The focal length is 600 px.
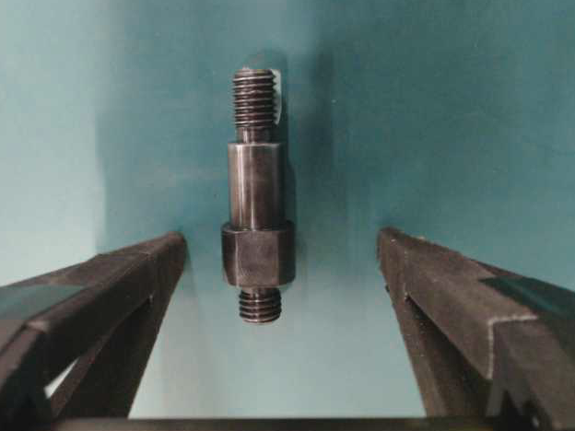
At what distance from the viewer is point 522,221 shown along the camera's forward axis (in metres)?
0.17

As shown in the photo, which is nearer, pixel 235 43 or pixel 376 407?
pixel 235 43

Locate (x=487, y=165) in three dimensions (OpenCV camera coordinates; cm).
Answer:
(5.5, -1.4, 16.6)

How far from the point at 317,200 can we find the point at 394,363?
5.6 centimetres

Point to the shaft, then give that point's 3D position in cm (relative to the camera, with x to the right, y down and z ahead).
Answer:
(255, 201), at (-0.8, -0.4, 15.1)

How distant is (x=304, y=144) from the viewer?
16.2 cm

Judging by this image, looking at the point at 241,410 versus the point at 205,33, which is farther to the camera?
the point at 241,410

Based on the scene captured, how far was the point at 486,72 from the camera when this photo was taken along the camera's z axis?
0.16m

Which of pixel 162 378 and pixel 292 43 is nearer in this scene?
pixel 292 43

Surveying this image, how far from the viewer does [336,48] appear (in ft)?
0.51

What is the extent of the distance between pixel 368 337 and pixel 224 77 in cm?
8.6

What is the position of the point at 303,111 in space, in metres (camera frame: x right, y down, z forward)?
(0.004, -0.028, 0.160)

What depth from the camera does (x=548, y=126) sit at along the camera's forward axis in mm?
164

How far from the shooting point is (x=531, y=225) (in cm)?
17.1

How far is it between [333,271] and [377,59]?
60mm

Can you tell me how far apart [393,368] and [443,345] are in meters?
0.06

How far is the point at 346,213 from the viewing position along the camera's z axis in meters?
0.17

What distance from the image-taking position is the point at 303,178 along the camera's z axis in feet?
0.54
